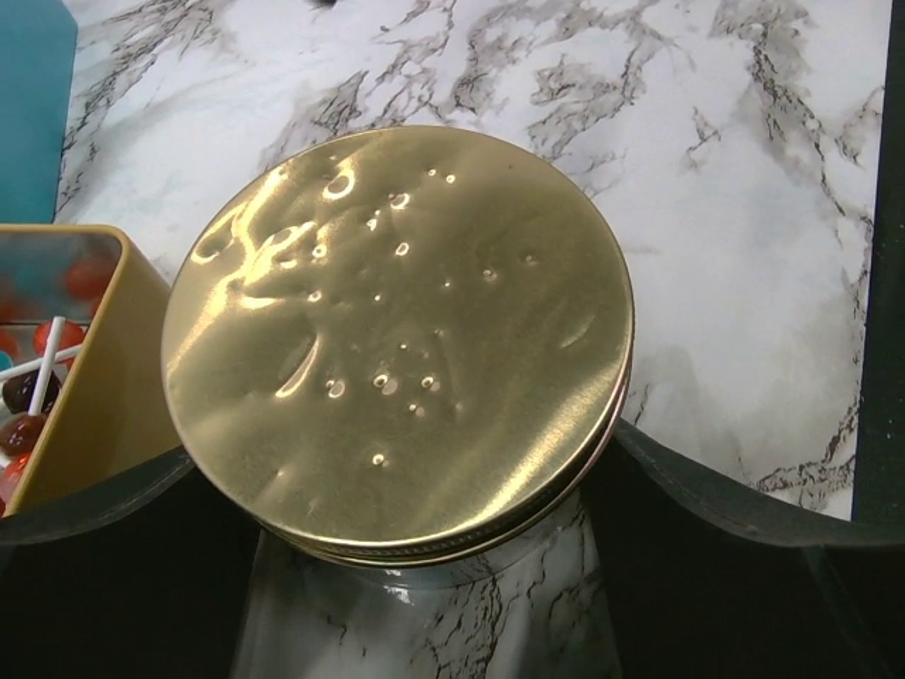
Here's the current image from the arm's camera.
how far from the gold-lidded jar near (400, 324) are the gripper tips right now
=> About 2.5 in straight-line.
